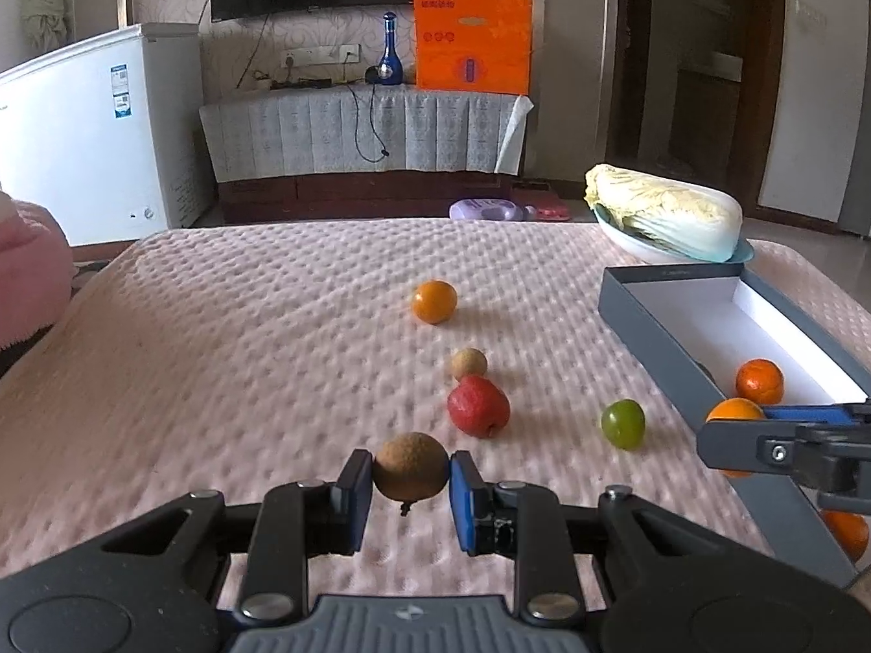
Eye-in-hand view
Q1. To slide the box seen at 691,324 toward the centre of the photo, which side of it should I push, left or right?
A1. right

Q2. To slide the plate seen at 645,251 away from the centre of the photo, which side of it should you push on, right or left?
A2. left

